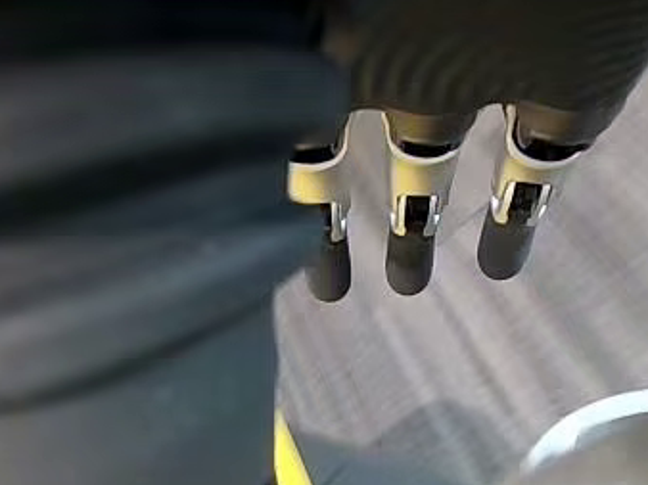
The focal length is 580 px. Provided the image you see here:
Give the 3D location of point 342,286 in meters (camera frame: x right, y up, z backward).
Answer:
(0.005, -0.012, -0.161)

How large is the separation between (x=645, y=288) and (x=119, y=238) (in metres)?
0.617

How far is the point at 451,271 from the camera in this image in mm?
716

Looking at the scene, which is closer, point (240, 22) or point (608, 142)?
point (240, 22)

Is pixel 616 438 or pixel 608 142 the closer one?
pixel 616 438

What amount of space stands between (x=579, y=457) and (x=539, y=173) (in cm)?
7.3

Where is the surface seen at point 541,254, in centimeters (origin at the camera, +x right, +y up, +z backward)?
(24.7, -1.3, -65.0)

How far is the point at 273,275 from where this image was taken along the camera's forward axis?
5.8 cm

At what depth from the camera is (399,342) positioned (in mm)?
722

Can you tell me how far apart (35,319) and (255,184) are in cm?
2.2

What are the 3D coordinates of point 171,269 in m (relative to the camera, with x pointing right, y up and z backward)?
(-0.013, -0.002, -0.050)

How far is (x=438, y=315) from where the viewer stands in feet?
2.304

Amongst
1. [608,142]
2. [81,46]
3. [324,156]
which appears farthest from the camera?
[608,142]

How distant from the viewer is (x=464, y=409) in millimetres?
627

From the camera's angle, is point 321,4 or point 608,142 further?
point 608,142

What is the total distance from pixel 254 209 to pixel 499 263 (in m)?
0.117

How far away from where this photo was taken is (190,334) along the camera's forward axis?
0.052 metres

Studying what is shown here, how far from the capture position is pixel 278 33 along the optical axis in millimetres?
54

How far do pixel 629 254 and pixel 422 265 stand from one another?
51.1cm

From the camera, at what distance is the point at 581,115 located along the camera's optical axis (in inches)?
3.32

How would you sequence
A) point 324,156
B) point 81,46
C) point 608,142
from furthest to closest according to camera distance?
point 608,142 → point 324,156 → point 81,46

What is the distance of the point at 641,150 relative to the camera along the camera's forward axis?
24.67 inches

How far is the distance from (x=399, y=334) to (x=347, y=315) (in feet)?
0.305
